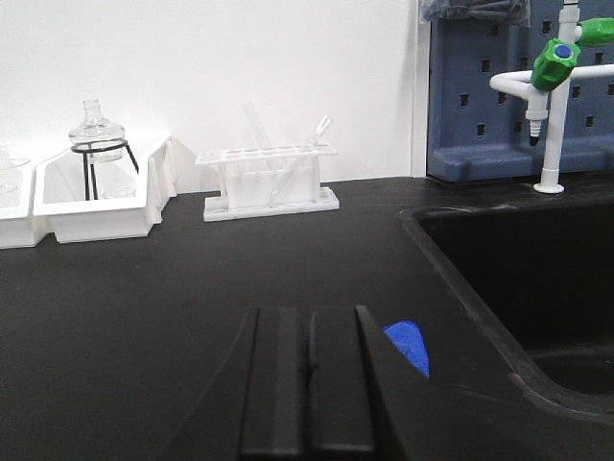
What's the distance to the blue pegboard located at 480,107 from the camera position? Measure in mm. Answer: Around 878 millimeters
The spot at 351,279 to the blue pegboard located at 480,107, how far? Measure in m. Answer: Around 0.499 meters
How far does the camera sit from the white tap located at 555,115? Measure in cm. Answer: Around 74.6 centimeters
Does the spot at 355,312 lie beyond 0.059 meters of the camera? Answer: Yes
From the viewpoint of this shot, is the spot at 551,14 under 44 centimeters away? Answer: No
